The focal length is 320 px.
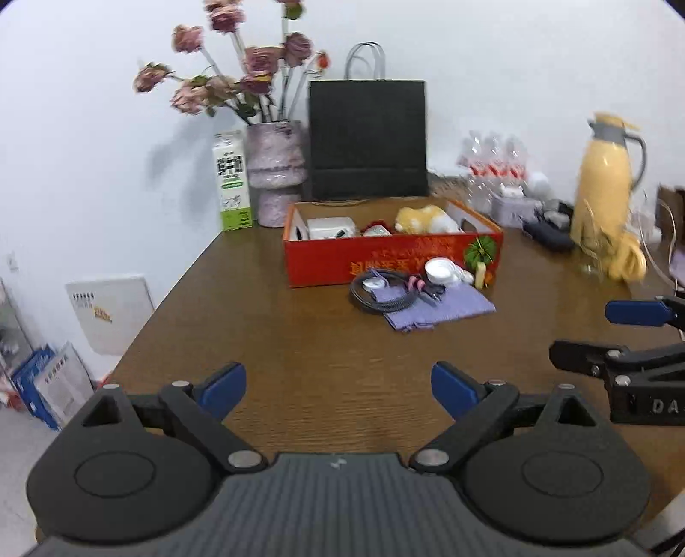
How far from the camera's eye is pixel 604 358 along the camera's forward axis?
11.9cm

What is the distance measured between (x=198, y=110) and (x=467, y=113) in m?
0.627

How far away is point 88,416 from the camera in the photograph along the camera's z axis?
6.3 cm

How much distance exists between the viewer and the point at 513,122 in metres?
0.680

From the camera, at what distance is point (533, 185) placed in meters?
0.704

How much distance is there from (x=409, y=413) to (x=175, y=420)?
0.707ft

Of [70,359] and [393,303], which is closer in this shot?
[393,303]

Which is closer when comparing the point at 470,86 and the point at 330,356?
the point at 330,356

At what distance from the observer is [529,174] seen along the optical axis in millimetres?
718

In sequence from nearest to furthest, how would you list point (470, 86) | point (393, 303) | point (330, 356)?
point (330, 356) → point (393, 303) → point (470, 86)

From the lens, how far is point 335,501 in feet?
0.155

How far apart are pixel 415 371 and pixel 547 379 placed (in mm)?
141

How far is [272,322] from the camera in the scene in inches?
14.92

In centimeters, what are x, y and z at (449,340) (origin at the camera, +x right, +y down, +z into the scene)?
(11.9, 5.8, 33.2)

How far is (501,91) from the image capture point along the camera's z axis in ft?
2.103

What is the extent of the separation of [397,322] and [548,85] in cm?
83.2

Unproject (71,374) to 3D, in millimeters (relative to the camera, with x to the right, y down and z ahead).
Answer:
(-1163, 380, 980)

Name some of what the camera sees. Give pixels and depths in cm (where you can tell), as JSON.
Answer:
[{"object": "coiled dark cable", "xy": [377, 294]}, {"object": "red cardboard box", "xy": [394, 256], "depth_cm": 43.7}, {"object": "black paper bag", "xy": [367, 137], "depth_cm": 61.9}, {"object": "yellow plush toy", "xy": [422, 216], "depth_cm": 58.4}, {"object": "milk carton", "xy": [233, 182], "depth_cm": 67.1}, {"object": "dark case", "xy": [549, 236], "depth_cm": 55.4}]
